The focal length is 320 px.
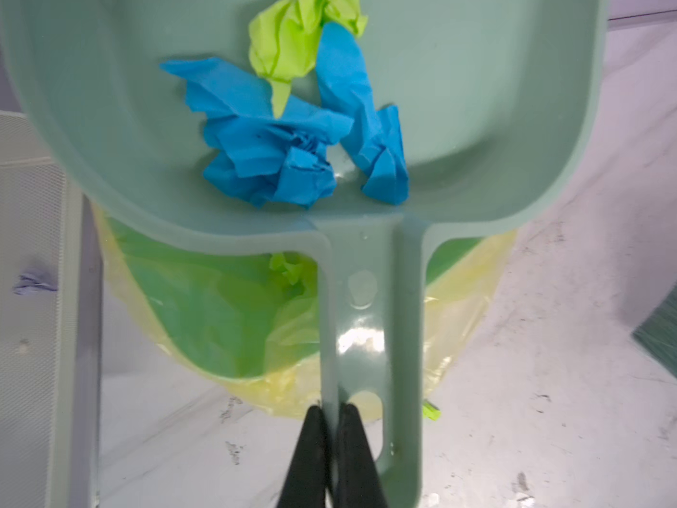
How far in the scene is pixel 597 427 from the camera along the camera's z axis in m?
0.387

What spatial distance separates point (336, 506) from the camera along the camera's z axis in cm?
7.6

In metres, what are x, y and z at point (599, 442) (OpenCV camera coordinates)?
(0.300, 0.202, 0.385)

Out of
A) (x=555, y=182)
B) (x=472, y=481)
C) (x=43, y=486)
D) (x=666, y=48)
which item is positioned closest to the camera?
(x=555, y=182)

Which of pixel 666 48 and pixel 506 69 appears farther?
pixel 666 48

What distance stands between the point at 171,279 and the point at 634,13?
683 millimetres

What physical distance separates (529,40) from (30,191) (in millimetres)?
441

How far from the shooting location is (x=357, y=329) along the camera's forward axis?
0.089 m

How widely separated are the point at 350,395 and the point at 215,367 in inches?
3.90

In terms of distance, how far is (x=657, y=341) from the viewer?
380 mm

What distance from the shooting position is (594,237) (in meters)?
0.413

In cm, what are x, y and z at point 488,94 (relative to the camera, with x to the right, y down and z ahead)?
(5.7, -5.7, 12.2)

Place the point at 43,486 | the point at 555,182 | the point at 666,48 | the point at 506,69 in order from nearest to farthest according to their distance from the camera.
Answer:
the point at 555,182
the point at 506,69
the point at 43,486
the point at 666,48

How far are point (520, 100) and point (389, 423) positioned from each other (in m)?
0.114

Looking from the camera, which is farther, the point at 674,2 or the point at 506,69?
the point at 674,2

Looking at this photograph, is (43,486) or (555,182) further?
(43,486)

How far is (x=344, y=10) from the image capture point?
0.339 feet

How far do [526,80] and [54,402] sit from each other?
0.342m

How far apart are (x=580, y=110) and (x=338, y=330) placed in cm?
9.7

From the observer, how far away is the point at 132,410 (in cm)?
42.5

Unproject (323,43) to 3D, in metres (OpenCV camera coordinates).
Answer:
(-0.005, -0.064, 0.103)

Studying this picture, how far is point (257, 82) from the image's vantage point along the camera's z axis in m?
0.103

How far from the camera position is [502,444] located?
0.391m
